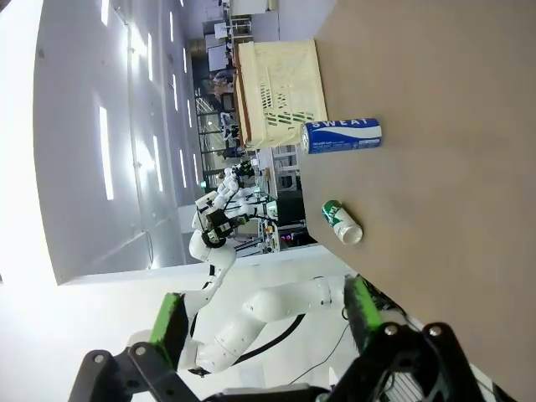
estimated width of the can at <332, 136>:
4.9 cm
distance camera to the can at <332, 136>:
46.0 cm
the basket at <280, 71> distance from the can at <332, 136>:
32.4 cm
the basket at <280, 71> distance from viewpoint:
68.7 cm
